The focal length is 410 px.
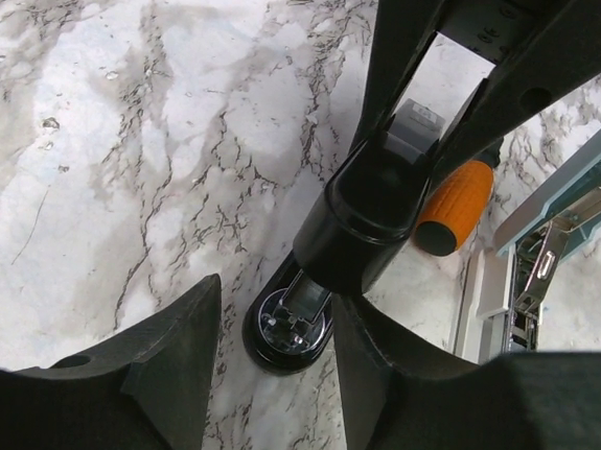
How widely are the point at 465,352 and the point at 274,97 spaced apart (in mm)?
169

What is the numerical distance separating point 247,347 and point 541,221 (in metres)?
0.147

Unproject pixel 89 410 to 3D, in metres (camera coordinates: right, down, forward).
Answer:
(-0.029, 0.025, 0.054)

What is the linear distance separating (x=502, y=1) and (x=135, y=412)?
0.506ft

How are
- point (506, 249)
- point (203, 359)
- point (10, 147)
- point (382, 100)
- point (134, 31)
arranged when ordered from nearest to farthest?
point (203, 359) < point (382, 100) < point (10, 147) < point (506, 249) < point (134, 31)

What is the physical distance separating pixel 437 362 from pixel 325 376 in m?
0.114

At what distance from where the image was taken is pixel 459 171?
0.227 m

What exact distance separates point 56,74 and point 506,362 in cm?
23.5

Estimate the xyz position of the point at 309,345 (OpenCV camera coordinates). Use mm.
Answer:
(4, 49, 167)

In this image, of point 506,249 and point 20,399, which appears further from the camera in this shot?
point 506,249

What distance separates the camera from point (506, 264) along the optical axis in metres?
0.199

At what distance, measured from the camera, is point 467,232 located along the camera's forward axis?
0.675 ft

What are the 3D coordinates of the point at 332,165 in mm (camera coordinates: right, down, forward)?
(18, -33, 228)

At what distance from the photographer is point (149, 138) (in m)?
0.203

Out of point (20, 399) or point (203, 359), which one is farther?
point (203, 359)

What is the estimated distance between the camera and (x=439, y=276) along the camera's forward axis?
218 mm

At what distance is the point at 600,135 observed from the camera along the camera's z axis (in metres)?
0.173

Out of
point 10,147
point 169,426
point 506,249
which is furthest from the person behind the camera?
point 506,249

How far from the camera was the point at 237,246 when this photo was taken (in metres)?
0.192

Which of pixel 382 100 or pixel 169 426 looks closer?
pixel 169 426

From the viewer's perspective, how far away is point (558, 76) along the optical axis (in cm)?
11.3

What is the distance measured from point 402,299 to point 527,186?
0.423ft

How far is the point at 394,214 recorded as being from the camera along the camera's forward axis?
109 millimetres
